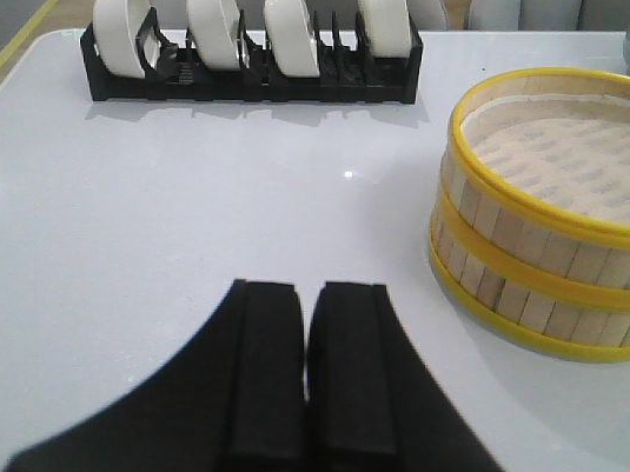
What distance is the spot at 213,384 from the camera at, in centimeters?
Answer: 8.2 cm or so.
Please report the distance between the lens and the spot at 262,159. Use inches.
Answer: Close to 24.6 in.
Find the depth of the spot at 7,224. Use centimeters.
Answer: Looks like 53.4 cm.
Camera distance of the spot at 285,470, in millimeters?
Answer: Approximately 74 mm.
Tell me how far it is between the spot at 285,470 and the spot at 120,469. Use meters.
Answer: Somewhere around 0.020 m.
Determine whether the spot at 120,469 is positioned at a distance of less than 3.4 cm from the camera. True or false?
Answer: false
